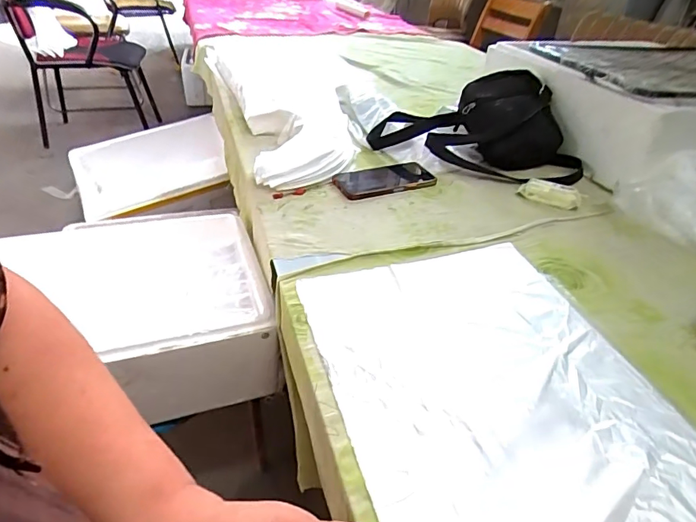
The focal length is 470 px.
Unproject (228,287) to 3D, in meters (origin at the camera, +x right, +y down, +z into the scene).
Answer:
(-0.178, 0.040, 0.697)

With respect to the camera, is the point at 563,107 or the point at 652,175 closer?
the point at 652,175

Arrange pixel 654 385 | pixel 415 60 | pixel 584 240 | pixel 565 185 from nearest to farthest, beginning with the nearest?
1. pixel 654 385
2. pixel 584 240
3. pixel 565 185
4. pixel 415 60

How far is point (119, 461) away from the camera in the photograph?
0.256 meters

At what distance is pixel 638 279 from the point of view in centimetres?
60.0

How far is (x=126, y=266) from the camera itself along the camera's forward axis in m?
0.788

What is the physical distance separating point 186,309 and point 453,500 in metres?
0.511

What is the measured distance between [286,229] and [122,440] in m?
0.424

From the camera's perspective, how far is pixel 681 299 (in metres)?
0.568

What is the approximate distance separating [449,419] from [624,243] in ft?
1.375

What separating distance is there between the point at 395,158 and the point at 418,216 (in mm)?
223

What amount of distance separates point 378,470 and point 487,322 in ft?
0.695

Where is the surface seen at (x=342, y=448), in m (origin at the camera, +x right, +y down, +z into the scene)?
(-0.005, 0.156, 0.390)

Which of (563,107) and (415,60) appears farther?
(415,60)

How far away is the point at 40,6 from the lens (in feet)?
6.078

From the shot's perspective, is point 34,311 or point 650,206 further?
point 650,206

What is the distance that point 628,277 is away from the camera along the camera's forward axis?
60.3 cm

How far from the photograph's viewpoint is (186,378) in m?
0.602

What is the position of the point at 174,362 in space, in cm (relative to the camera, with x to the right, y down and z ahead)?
(-21.3, 12.4, 57.4)

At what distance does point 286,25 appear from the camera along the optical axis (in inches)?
81.98

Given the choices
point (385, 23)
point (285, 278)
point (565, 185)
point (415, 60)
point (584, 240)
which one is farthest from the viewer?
point (385, 23)

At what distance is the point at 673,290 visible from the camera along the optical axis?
1.906ft

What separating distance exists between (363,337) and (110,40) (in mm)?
2587
